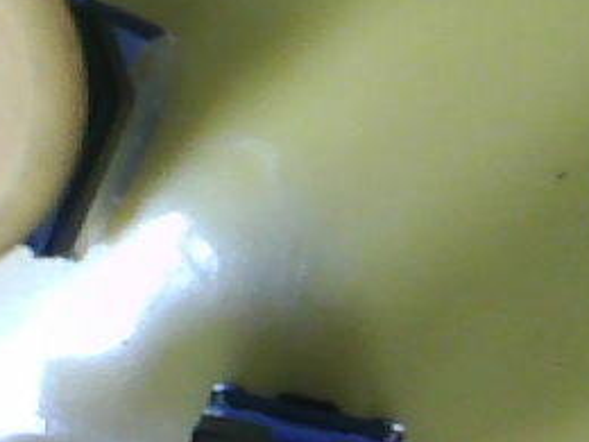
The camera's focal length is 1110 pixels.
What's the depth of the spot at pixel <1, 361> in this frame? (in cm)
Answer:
~18.7 centimetres.
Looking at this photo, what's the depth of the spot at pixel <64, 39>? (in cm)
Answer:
~11.3 centimetres.
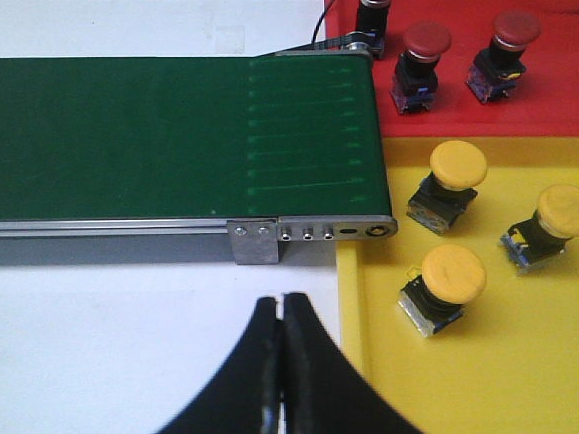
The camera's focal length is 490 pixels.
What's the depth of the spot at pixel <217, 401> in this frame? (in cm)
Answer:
~7.3 centimetres.
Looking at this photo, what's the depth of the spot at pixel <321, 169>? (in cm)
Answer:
~34.4 centimetres.
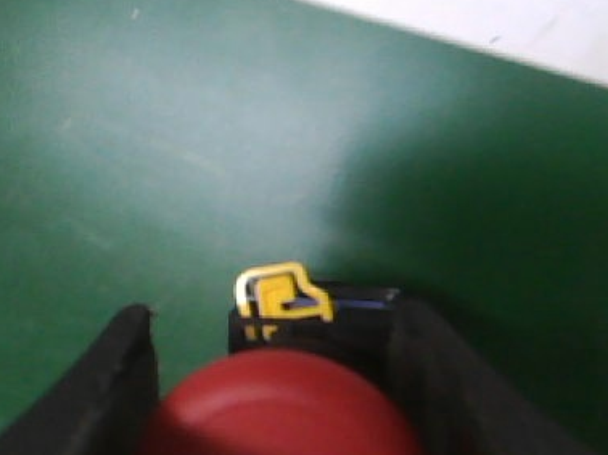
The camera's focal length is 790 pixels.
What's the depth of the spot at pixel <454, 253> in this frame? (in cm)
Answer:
~18.3 centimetres.
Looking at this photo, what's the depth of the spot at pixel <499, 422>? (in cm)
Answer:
~8.4 centimetres.
